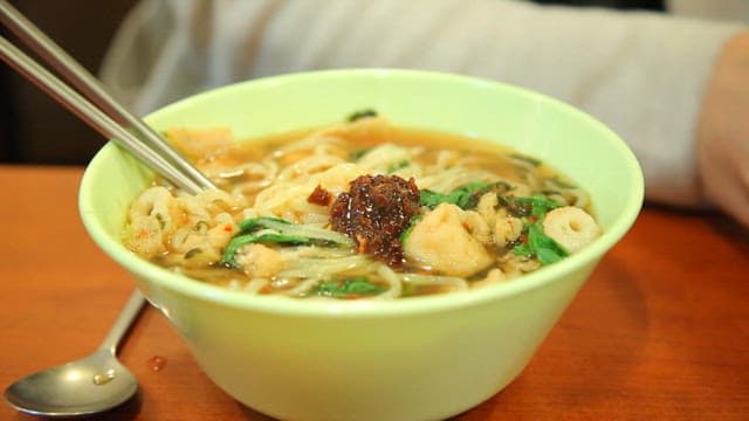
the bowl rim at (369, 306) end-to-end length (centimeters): 16
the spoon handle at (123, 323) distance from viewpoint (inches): 18
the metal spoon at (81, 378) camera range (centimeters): 41
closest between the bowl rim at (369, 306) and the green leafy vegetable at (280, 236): bowl rim
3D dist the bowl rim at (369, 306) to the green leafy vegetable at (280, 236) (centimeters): 9
